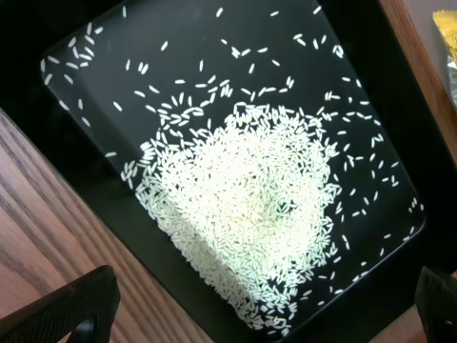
Operator: Lateral offset direction of the black tray at 42,22 relative to the TCP: left or right?
Robot: left
Operator: Tell me the up/down offset of the black tray at 42,22 relative to the end effector's line of sight in the wrist image.
Robot: 72 mm up
Operator: find the forward offset of the black tray at 42,22 from the fingertips along the tool axis
Robot: 97 mm
